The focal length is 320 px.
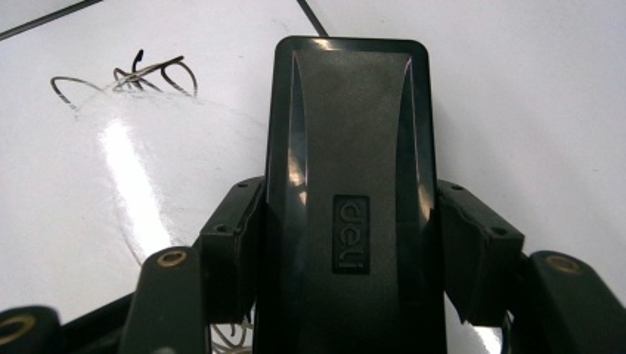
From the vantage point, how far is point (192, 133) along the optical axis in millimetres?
126

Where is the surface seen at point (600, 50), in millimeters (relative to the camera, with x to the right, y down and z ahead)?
(127, -55, 141)

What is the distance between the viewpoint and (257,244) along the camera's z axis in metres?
0.077

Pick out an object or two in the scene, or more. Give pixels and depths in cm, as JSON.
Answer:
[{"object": "scribble", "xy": [133, 78], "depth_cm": 13.2}, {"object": "eraser", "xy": [347, 148], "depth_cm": 8.3}]

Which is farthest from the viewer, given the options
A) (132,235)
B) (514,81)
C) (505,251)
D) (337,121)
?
(514,81)

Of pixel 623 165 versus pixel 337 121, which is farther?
pixel 623 165

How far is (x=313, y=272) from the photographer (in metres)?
0.076

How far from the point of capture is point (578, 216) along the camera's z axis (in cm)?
12.2

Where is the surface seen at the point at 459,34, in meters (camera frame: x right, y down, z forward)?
(0.066, -0.063, 0.142)

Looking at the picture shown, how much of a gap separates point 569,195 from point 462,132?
0.047 meters

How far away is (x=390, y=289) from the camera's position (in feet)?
0.244

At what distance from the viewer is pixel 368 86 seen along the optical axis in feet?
0.285

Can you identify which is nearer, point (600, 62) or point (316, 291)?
point (316, 291)

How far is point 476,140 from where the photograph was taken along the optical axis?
130 mm

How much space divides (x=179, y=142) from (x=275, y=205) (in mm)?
65

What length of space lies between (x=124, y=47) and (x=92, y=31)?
1.7cm

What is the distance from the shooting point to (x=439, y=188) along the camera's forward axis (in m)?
0.085

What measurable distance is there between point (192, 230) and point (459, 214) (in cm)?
8.9
